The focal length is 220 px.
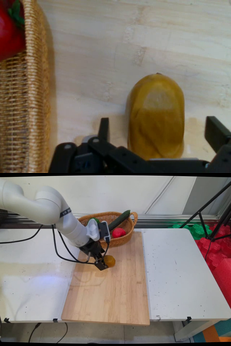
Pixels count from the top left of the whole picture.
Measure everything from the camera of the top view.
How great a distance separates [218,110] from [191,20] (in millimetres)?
101

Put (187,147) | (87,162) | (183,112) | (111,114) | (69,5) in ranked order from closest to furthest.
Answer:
1. (87,162)
2. (183,112)
3. (187,147)
4. (111,114)
5. (69,5)

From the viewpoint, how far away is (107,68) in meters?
0.253

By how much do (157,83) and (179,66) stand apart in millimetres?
59

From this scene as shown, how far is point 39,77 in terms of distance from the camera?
7.56 inches

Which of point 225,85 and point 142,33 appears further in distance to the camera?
point 142,33

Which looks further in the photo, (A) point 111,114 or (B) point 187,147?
(A) point 111,114

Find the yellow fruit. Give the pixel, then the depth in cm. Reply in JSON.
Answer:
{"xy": [156, 116], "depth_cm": 18.3}

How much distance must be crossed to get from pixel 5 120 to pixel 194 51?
0.755 feet

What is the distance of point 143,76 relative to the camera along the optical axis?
0.243 m

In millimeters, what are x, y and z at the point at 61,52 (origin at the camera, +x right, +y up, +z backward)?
(-67, 41, -268)

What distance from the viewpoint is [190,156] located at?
22.2 centimetres

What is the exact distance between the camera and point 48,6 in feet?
0.921

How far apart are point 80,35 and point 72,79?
55 millimetres

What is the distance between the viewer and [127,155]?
0.107 m

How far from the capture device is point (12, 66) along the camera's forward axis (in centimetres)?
27.0

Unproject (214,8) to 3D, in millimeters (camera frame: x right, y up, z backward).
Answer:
(108, 85, -239)

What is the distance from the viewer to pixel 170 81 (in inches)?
7.64
